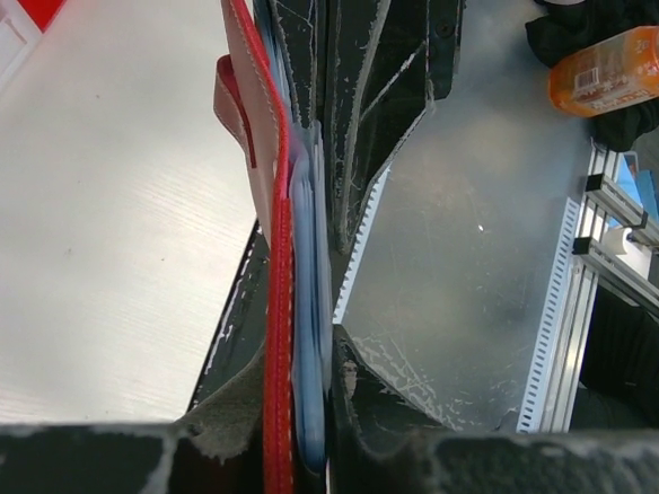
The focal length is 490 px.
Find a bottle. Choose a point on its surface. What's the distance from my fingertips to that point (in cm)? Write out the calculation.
Where the fingertips would meet: pixel (308, 333), depth ≈ 14.9 cm
Bottle: pixel (617, 73), depth ≈ 65.3 cm
Forward = object depth − fingertip depth = 65.3 − 14.9 = 50.4 cm
Right of the fingertips ≈ 41.1 cm
Down from the fingertips ≈ -28.7 cm
Distance = √(forward² + right² + down²) = √(50.4² + 41.1² + (-28.7)²) = 71.1 cm
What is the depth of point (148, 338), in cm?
42.8
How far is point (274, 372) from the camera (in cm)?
9.1
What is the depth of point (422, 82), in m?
0.171
